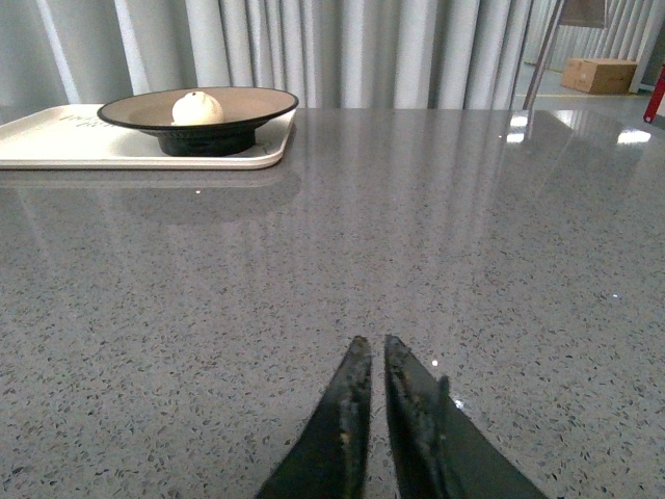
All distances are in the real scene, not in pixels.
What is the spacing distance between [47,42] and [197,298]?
2.289ft

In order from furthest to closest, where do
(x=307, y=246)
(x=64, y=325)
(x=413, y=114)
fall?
(x=413, y=114) > (x=307, y=246) > (x=64, y=325)

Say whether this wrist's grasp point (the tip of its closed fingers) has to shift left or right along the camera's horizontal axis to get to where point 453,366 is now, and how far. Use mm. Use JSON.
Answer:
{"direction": "right", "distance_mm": 51}

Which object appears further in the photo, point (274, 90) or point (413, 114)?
point (413, 114)

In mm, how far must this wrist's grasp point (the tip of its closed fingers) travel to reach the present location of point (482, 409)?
107

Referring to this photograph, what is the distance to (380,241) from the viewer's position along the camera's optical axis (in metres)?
0.30

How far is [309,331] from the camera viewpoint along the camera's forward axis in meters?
0.22

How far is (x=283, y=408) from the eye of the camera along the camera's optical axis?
17.8 centimetres

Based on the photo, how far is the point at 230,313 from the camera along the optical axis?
23.1 centimetres

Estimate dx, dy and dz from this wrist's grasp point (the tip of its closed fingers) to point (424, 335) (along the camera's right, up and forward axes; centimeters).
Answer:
(4.1, -2.0, 11.9)

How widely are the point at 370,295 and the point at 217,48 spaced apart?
587 mm

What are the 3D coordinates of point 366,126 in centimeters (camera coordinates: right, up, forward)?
(4.8, 18.5, 59.6)

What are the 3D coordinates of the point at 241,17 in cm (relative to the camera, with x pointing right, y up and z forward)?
(-14.4, 37.4, 64.7)

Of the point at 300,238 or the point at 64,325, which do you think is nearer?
the point at 64,325

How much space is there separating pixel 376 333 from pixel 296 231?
124 mm

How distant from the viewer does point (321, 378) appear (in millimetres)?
192

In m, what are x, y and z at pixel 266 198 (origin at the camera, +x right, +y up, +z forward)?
(-0.059, 0.051, 0.371)

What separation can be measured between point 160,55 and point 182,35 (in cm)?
4.9

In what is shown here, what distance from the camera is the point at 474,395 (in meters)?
0.18

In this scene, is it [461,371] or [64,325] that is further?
[64,325]

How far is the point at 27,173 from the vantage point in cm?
42.0

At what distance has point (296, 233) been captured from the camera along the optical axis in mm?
313

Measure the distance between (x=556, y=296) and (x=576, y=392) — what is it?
0.255 feet

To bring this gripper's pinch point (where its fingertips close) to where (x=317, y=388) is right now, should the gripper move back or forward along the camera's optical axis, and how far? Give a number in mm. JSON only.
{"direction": "forward", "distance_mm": 87}

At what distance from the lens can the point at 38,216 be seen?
0.33 m

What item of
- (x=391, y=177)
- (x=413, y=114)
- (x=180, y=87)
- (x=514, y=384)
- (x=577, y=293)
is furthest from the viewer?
(x=180, y=87)

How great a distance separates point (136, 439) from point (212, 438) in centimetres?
3.0
